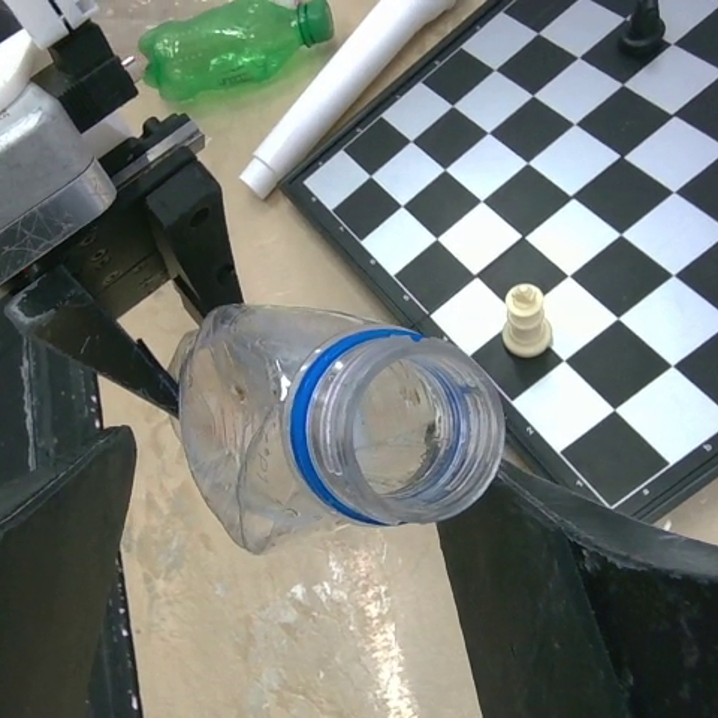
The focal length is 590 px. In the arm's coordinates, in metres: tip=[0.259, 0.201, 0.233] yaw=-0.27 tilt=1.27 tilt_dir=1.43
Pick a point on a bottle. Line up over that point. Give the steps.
Bottle: pixel (243, 41)
Where the gripper would land: (419, 523)
Gap right in the picture ≈ -0.100 m
Gap up in the picture ≈ 0.368 m
Picture right, in the arm's axes = (cos(yaw), sin(yaw)) = (cos(-0.27), sin(-0.27)) = (0.964, -0.267)
Picture up, in the arm's axes = (-sin(yaw), cos(yaw)) = (0.267, 0.964)
Move = gap right × picture right + gap up × picture up = -0.100 × (0.964, -0.267) + 0.368 × (0.267, 0.964) = (0.002, 0.381) m
Target = tip + move = (0.259, 0.201) + (0.002, 0.381) = (0.261, 0.582) m
Distance to move = √(0.002² + 0.381²) = 0.381 m
Lined up to begin with (within 0.02 m)? 0.381 ≥ 0.02, so no
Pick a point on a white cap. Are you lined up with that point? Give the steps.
White cap: pixel (259, 175)
Where the gripper would land: (419, 523)
Gap right in the picture ≈ -0.094 m
Gap up in the picture ≈ 0.254 m
Picture right, in the arm's axes = (cos(yaw), sin(yaw)) = (cos(-0.27), sin(-0.27)) = (0.964, -0.267)
Picture up, in the arm's axes = (-sin(yaw), cos(yaw)) = (0.267, 0.964)
Move = gap right × picture right + gap up × picture up = -0.094 × (0.964, -0.267) + 0.254 × (0.267, 0.964) = (-0.023, 0.270) m
Target = tip + move = (0.259, 0.201) + (-0.023, 0.270) = (0.236, 0.471) m
Distance to move = √((-0.023)² + 0.270²) = 0.271 m
Lined up (within 0.02 m)? 0.271 ≥ 0.02, so no
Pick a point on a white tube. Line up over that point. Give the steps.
White tube: pixel (392, 23)
Where the gripper would land: (419, 523)
Gap right in the picture ≈ 0.015 m (as if seen from straight overhead; perspective puts the point's pixel left of the landing spot)
Gap up in the picture ≈ 0.348 m
Picture right, in the arm's axes = (cos(yaw), sin(yaw)) = (cos(-0.27), sin(-0.27)) = (0.964, -0.267)
Picture up, in the arm's axes = (-sin(yaw), cos(yaw)) = (0.267, 0.964)
Move = gap right × picture right + gap up × picture up = 0.015 × (0.964, -0.267) + 0.348 × (0.267, 0.964) = (0.107, 0.331) m
Target = tip + move = (0.259, 0.201) + (0.107, 0.331) = (0.366, 0.532) m
Distance to move = √(0.107² + 0.331²) = 0.348 m
Lined up to begin with (within 0.02 m)? 0.348 ≥ 0.02, so no
